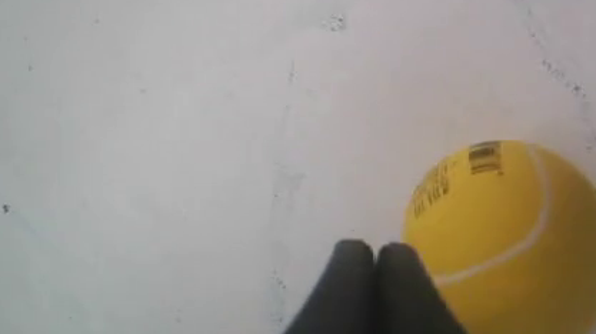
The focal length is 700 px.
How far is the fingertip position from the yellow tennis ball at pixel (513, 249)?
2.0 in
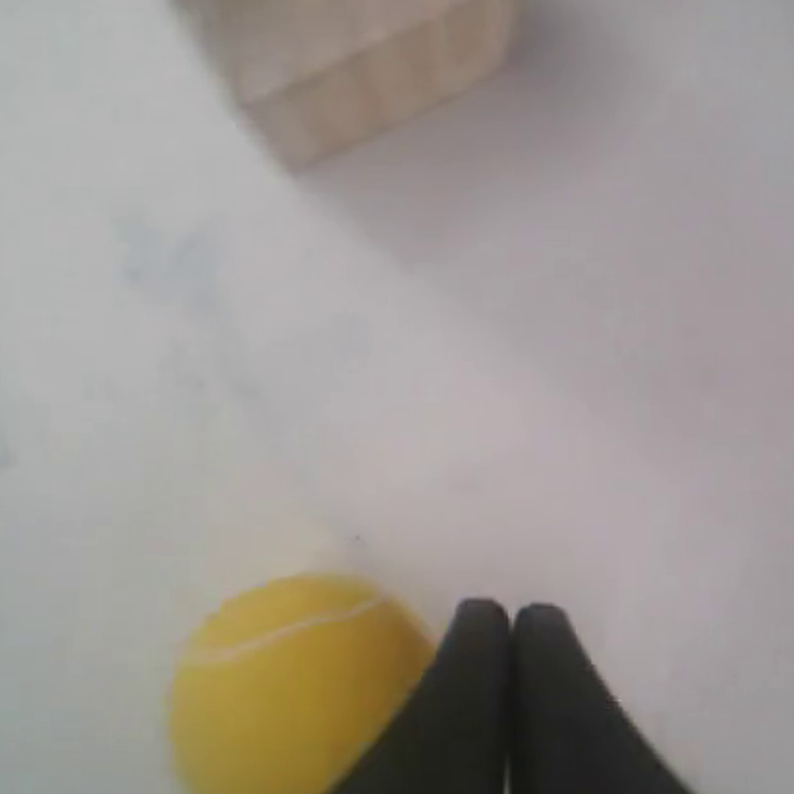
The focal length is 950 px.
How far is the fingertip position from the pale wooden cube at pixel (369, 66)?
4.6 in
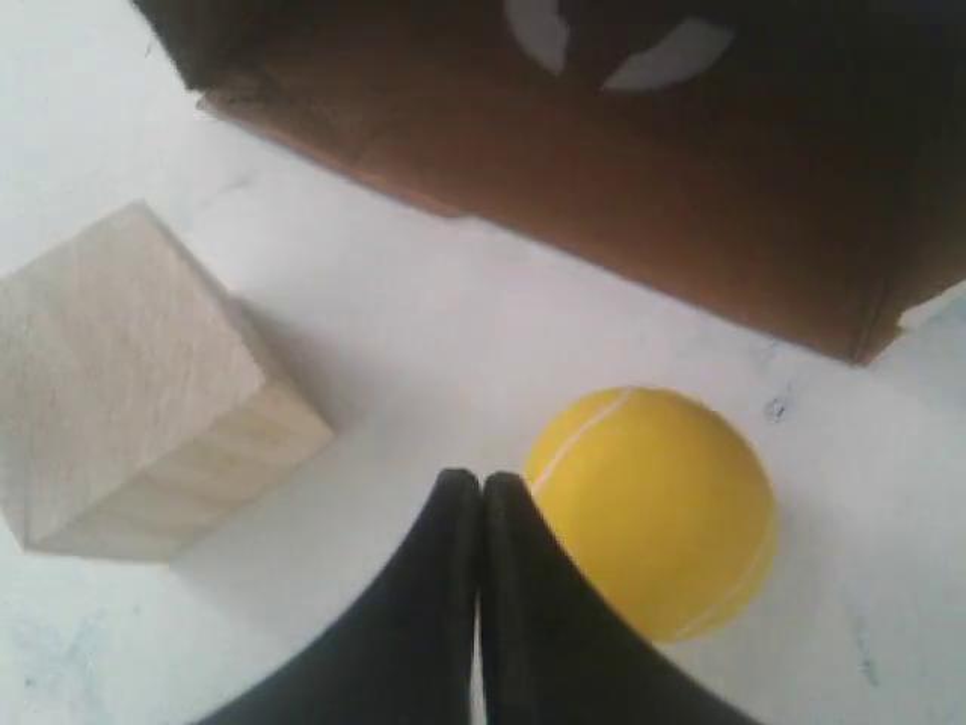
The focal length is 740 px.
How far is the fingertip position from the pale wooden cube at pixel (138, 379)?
3.4 in
